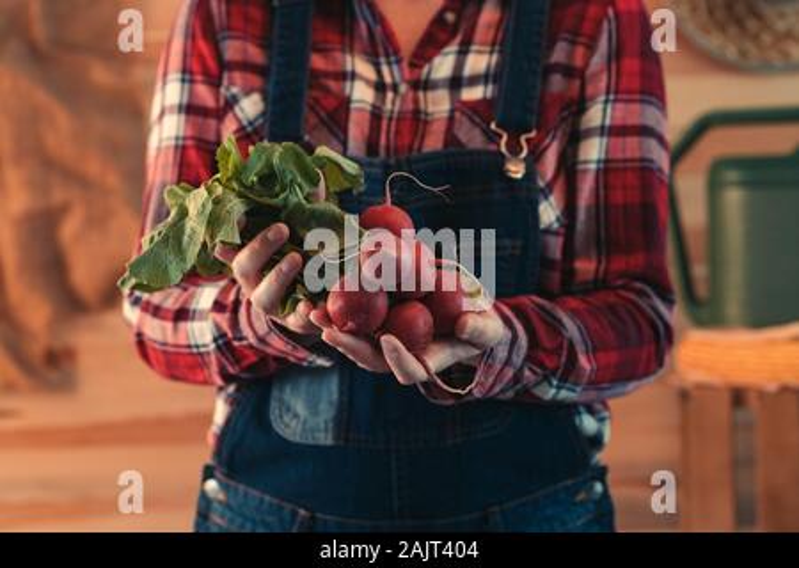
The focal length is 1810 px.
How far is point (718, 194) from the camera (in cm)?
236.6
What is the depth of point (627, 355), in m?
1.574
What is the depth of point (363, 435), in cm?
155.2
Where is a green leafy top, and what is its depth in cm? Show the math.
Position in the image: (237, 199)
Edges: (118, 283), (350, 160)
Apparent size = √((350 − 118)² + (283 − 160)²) = 263 px
Real size ≈ 19.7 cm
Depth = focal length × real size ÷ apparent size = 1810 × 19.7 ÷ 263 = 135.6 cm
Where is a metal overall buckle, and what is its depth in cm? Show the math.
Position in the image: (512, 158)
Edges: (496, 121), (521, 178)
Apparent size = √((521 − 496)² + (178 − 121)²) = 62 px
Real size ≈ 5.5 cm
Depth = focal length × real size ÷ apparent size = 1810 × 5.5 ÷ 62 = 160.6 cm
